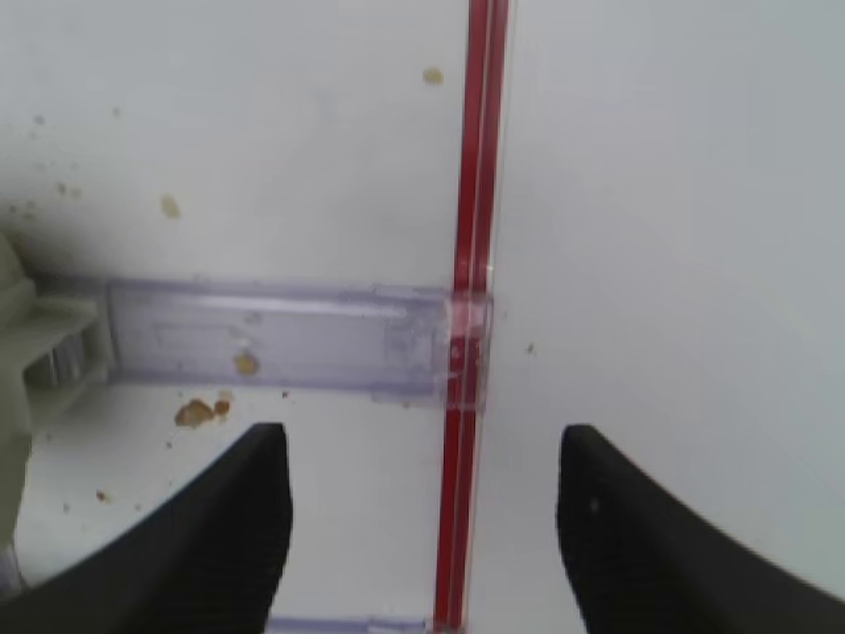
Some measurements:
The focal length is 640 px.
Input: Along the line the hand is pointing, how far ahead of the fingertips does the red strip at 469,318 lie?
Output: 85 millimeters.
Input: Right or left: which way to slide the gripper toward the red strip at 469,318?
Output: Right.
